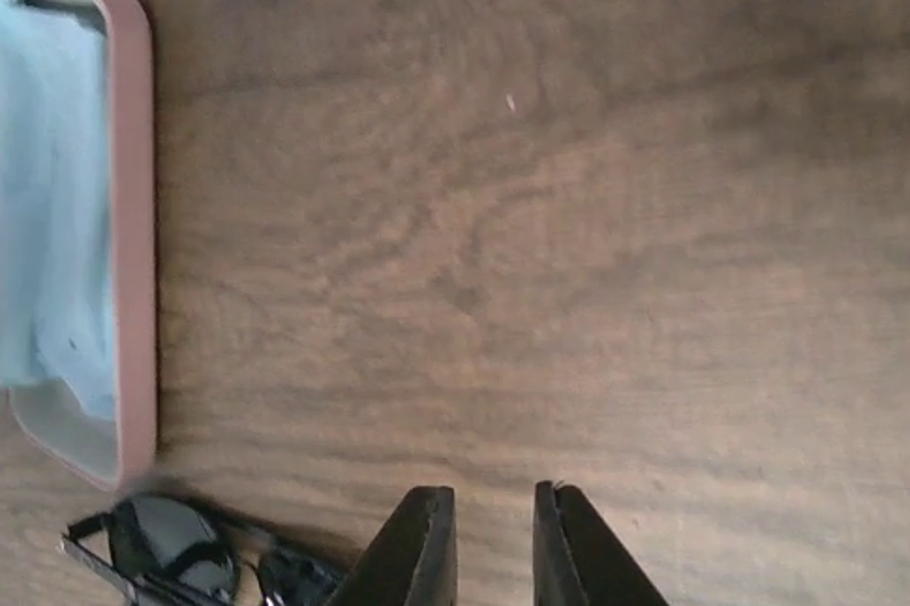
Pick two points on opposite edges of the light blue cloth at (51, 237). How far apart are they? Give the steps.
Physical span ≈ 12.5 cm
Opposite edges: (43, 10), (56, 377)
Span in the image = √((56 − 43)² + (377 − 10)²) = 367 px
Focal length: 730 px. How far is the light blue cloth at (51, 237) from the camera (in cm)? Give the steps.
Distance from the camera = focal length × physical span ÷ span in the image = 730 × 12.5 ÷ 367 = 24.9 cm
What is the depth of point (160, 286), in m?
0.24
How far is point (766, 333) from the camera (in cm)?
14.3
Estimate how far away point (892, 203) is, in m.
0.13
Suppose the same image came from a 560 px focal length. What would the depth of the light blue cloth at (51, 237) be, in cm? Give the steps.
Distance from the camera = focal length × physical span ÷ span in the image = 560 × 12.5 ÷ 367 = 19.1 cm
